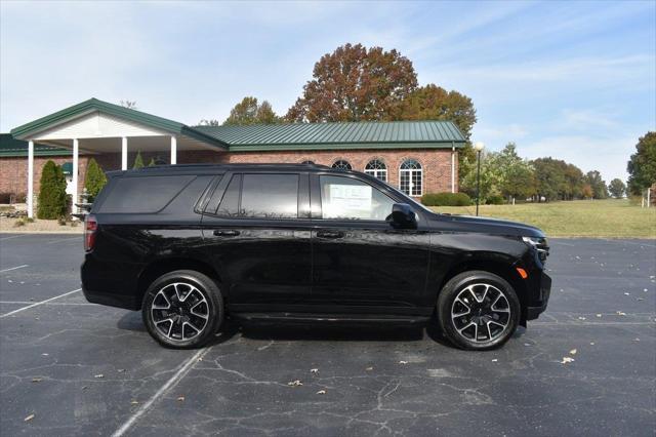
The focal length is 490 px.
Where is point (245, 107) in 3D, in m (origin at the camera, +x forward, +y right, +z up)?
(71.94, -12.15, 16.38)

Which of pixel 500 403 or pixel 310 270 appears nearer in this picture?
pixel 500 403

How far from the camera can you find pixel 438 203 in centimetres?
2661

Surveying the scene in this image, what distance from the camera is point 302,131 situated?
32.5 m

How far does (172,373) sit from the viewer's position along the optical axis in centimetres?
431

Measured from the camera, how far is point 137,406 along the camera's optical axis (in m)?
3.63

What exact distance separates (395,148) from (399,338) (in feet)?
78.7

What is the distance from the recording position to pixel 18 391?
12.9ft

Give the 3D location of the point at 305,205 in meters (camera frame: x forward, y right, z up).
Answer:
(4.97, -0.22, 0.13)

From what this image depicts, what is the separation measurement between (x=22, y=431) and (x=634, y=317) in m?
6.74

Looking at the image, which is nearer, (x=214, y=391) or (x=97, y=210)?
(x=214, y=391)

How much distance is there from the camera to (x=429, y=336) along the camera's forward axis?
214 inches

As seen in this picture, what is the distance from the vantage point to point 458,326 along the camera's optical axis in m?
4.92

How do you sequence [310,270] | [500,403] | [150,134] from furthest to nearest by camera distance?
[150,134] → [310,270] → [500,403]

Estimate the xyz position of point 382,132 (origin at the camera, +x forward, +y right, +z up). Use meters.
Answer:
(30.69, 3.45, 5.38)

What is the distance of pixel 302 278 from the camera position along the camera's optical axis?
4863mm

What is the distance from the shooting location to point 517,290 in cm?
506

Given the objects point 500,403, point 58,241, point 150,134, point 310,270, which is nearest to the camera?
point 500,403

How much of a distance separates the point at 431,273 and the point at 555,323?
2.27 meters

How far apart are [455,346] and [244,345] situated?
2.19 metres

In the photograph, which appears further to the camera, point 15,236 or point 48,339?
point 15,236

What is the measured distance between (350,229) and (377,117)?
5312 cm

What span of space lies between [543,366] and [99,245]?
4.54 metres
